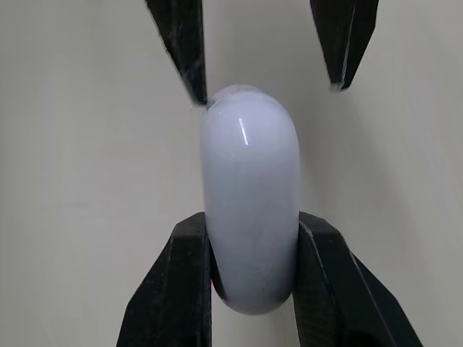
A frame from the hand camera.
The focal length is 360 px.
Query: I'd like to know the width of the white earbud.
A: 2.0 centimeters
B: 3.6 centimeters
Result: A
Query: Estimate how far from the lens the white earbud is.
A: 6.9 centimeters
B: 3.2 centimeters
C: 14.9 centimeters
D: 32.1 centimeters
Result: A
Query: If you measured the white earbud with a tape, what would you get along its longest side?
A: 3.6 centimeters
B: 5.0 centimeters
Result: B
